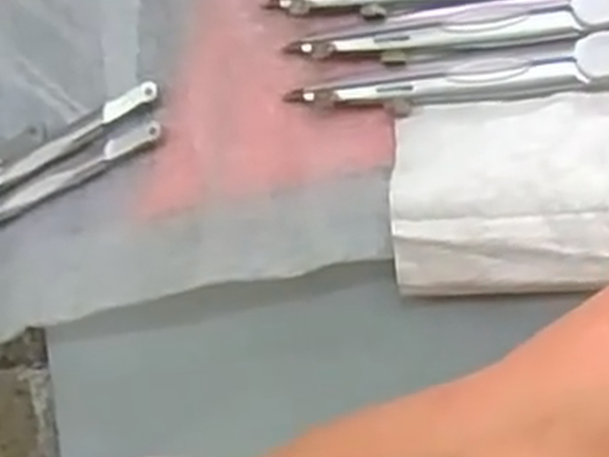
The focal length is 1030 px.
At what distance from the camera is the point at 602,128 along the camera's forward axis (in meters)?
0.292

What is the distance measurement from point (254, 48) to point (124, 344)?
10.0 centimetres

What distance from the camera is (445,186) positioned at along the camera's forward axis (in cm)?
29.7

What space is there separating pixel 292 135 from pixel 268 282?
48mm

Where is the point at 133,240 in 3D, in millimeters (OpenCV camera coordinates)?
(-52, 4, 333)

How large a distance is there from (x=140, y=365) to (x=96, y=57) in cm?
10.4

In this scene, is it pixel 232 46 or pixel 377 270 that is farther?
pixel 232 46

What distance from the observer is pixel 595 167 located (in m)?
0.287

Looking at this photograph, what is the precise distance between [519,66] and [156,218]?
4.79 inches

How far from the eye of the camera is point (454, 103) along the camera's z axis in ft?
1.037

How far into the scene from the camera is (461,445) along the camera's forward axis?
14.4cm

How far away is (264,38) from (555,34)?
0.304ft

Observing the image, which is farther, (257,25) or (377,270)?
(257,25)

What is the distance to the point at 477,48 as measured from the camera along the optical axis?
311 mm

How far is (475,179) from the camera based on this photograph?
29.5 cm

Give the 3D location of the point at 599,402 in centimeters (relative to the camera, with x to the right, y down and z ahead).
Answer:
(4.1, 2.4, 13.8)

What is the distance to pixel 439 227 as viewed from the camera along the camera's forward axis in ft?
0.959

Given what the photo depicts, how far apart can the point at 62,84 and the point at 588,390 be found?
0.257m

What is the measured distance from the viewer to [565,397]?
14.1 centimetres

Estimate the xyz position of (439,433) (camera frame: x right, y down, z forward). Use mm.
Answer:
(19, 30, 147)

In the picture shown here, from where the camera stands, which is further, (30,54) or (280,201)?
(30,54)
